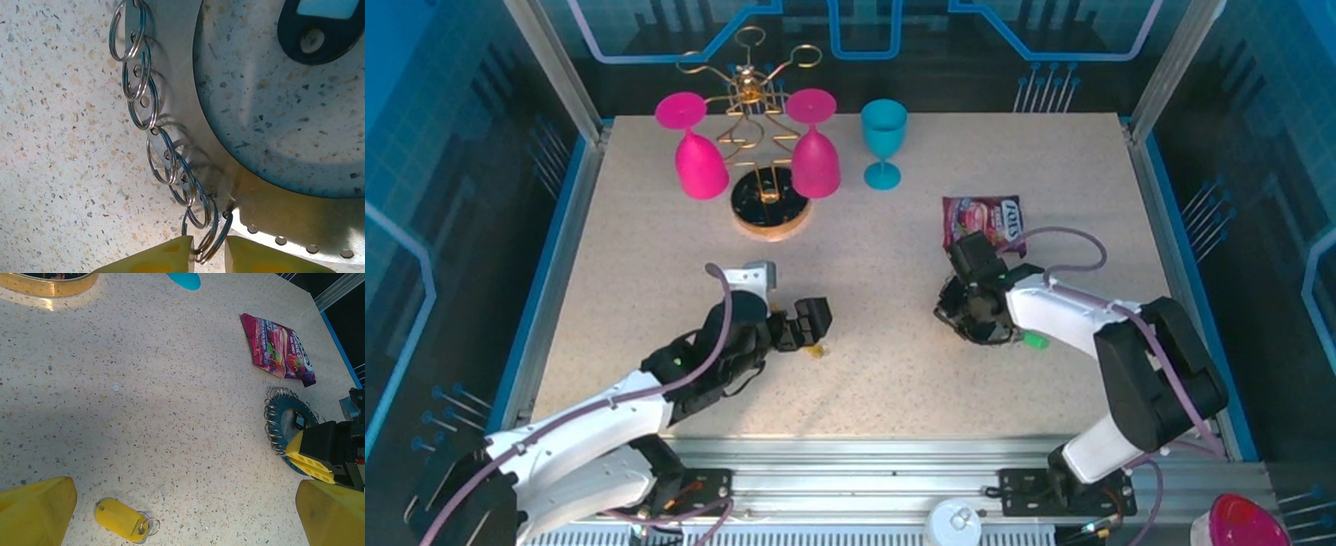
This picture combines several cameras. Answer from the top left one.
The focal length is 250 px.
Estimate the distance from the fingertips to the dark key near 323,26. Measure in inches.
3.1

